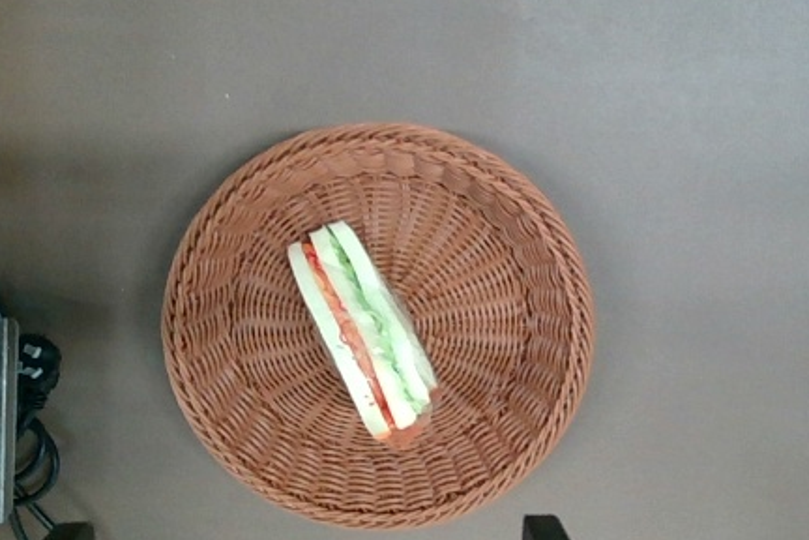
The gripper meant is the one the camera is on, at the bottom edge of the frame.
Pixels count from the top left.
If the gripper moves 400 mm in the direction it points, is it still short of the sandwich at (364, 334), or not?
A) No
B) Yes
=> A
What's the distance from my viewpoint to the basket at (235, 387)?
A) 537 mm
B) 366 mm
=> A
Which way is the basket at (235, 387), left or right of the gripper jaws?
A) right
B) left
=> B
Tell me if the tool tip is pointed at the sandwich at (364, 334) with no more than 18 mm of miss.
A) Yes
B) No
=> B
